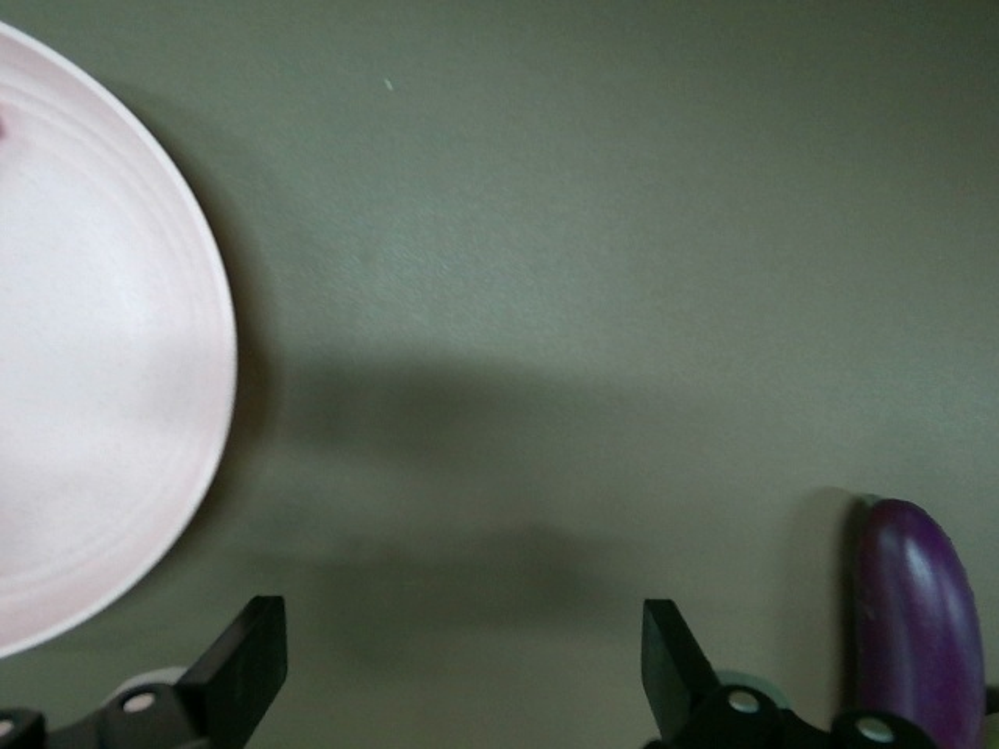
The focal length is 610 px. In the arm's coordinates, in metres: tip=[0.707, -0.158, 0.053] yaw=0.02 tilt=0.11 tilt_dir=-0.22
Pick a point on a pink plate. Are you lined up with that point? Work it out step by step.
Pink plate: at (116, 305)
Going straight down, the gripper lands at: (459, 533)
Offset right in the picture ≈ -0.110 m
Offset up in the picture ≈ 0.085 m
Picture right, in the arm's axes = (cos(yaw), sin(yaw)) = (cos(0.02), sin(0.02)) = (1.000, 0.020)
Picture up, in the arm's axes = (-sin(yaw), cos(yaw)) = (-0.020, 1.000)
Move = offset right × picture right + offset up × picture up = -0.110 × (1.000, 0.020) + 0.085 × (-0.020, 1.000) = (-0.112, 0.083) m
New position = tip + move = (0.707, -0.158) + (-0.112, 0.083) = (0.595, -0.075) m
Distance to move = √((-0.112)² + 0.083²) = 0.139 m
Lined up (within 0.02 m)? 0.139 ≥ 0.02, so no
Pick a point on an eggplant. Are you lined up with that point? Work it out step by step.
Eggplant: at (921, 662)
Going straight down, the gripper lands at: (459, 533)
Offset right in the picture ≈ 0.162 m
Offset up in the picture ≈ -0.046 m
Picture right, in the arm's axes = (cos(yaw), sin(yaw)) = (cos(0.02), sin(0.02)) = (1.000, 0.020)
Picture up, in the arm's axes = (-sin(yaw), cos(yaw)) = (-0.020, 1.000)
Move = offset right × picture right + offset up × picture up = 0.162 × (1.000, 0.020) + (-0.046) × (-0.020, 1.000) = (0.163, -0.043) m
New position = tip + move = (0.707, -0.158) + (0.163, -0.043) = (0.870, -0.201) m
Distance to move = √(0.163² + (-0.043)²) = 0.169 m
Lined up (within 0.02 m)? 0.169 ≥ 0.02, so no
